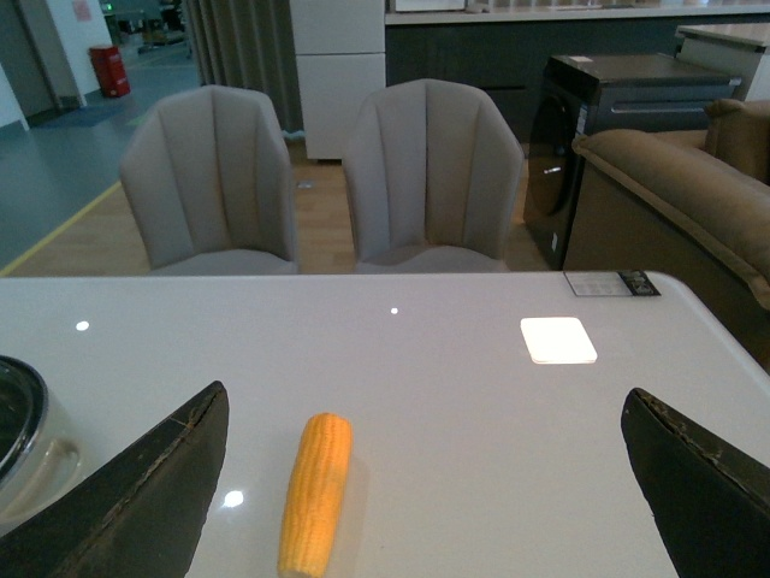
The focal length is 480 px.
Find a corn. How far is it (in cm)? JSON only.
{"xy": [314, 491], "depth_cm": 41.3}
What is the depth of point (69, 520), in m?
0.063
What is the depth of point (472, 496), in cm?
46.7
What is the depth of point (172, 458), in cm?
7.7
